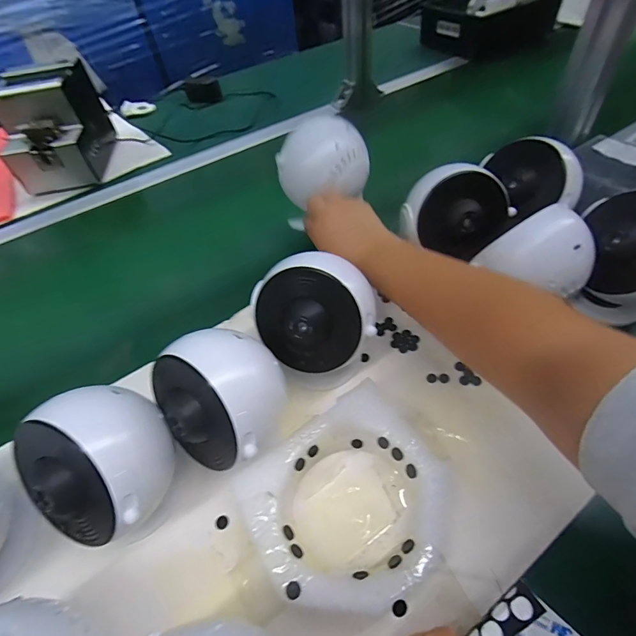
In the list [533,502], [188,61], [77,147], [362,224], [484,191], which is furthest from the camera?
[188,61]

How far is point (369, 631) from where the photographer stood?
10.65 inches

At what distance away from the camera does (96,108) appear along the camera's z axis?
0.72 metres

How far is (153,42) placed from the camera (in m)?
0.95

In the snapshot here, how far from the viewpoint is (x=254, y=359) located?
11.51 inches

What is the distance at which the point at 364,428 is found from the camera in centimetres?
32.1

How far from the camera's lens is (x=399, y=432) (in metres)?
0.32

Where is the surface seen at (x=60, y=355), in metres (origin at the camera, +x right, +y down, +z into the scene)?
(-0.742, 0.108, 1.118)

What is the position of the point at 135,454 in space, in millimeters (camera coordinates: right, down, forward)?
(-124, 93, 263)

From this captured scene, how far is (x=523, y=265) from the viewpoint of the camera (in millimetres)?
340

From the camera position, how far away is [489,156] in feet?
1.51

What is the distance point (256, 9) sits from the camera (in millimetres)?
1029

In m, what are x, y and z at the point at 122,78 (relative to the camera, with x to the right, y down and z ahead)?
(-0.481, -0.587, 0.954)

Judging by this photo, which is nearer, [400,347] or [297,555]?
[297,555]

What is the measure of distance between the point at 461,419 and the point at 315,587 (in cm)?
18.4

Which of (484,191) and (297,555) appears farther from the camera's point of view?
(484,191)

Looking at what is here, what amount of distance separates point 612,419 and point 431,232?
25.2 centimetres

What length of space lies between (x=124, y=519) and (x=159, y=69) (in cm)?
109.7

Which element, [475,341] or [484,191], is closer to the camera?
[475,341]

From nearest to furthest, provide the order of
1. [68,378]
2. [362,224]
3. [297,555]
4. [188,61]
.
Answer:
[297,555], [362,224], [188,61], [68,378]

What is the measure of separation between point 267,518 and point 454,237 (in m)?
0.31

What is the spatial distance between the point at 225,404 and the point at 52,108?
657 millimetres

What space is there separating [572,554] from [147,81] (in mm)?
1216
